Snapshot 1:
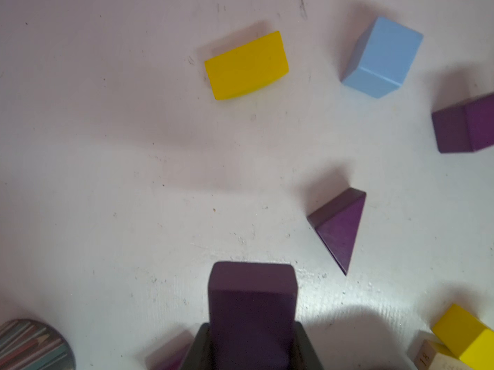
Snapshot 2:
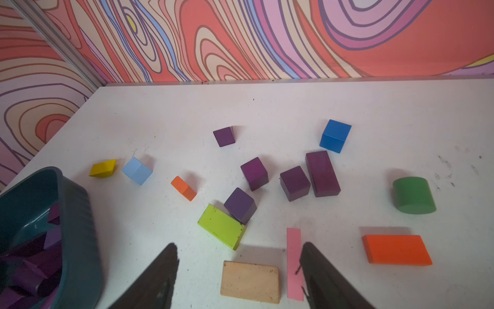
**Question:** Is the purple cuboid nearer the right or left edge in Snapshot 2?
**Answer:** right

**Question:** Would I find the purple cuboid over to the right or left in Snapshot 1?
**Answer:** right

